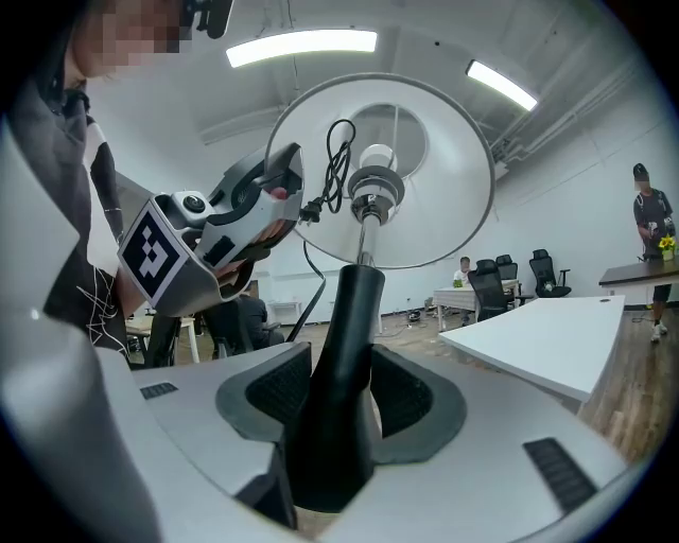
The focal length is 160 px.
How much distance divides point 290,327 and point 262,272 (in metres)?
1.76

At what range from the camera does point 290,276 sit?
436.3cm

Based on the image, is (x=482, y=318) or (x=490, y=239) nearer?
(x=482, y=318)

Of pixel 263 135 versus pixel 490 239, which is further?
pixel 490 239

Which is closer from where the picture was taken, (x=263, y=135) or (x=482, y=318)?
(x=482, y=318)

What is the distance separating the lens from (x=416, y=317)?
3.52 m

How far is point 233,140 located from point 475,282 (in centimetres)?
387.2

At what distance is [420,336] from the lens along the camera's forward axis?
2.51 meters

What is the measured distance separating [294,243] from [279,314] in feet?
6.80

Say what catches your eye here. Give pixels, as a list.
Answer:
- person [647,212]
- bulb socket [371,191]
- black stem [345,350]

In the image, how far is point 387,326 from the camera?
11.264 ft

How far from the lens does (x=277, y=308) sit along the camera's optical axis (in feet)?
13.99

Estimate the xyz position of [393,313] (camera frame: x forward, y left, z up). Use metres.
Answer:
(4.399, -1.460, -1.333)

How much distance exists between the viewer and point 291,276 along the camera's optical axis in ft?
14.32

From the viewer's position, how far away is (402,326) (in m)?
3.28

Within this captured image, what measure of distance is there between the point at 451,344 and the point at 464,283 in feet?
8.59

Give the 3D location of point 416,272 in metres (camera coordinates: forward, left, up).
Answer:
(4.532, -2.209, -0.150)

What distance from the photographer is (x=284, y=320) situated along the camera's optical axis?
4249 millimetres
